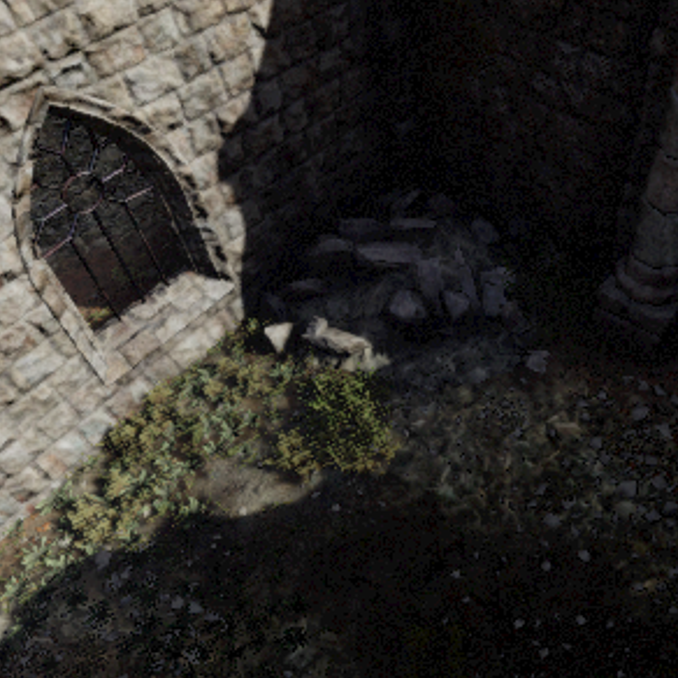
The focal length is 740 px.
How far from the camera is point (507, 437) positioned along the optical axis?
29.2 ft

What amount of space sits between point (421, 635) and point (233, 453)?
332 centimetres

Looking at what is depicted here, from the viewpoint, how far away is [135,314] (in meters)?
9.97

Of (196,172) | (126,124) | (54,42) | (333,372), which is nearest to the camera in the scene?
(54,42)

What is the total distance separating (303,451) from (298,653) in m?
2.46

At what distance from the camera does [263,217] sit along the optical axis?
33.6ft

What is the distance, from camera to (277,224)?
10500mm

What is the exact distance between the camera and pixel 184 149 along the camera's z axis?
29.4ft

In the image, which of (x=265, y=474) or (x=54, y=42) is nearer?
(x=54, y=42)

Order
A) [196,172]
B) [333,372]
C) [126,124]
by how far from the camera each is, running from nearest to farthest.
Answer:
[126,124] < [196,172] < [333,372]

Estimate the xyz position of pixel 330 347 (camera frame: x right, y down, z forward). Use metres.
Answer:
(-0.03, 0.14, 9.96)

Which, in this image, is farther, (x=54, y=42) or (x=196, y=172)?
(x=196, y=172)

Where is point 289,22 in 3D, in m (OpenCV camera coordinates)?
(-0.46, -3.56, 9.10)

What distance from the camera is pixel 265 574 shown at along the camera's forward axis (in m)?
8.47

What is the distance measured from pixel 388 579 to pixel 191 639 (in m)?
2.19

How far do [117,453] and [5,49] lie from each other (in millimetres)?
4748

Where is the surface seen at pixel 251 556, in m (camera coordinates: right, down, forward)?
(-0.93, 2.50, 8.63)

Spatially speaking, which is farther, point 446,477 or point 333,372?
point 333,372

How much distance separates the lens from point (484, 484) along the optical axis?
8585mm

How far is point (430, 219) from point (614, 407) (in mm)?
3725

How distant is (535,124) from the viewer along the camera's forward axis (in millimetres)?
9267

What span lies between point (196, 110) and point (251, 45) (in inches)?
38.1

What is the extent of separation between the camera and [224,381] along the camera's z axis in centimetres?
1029
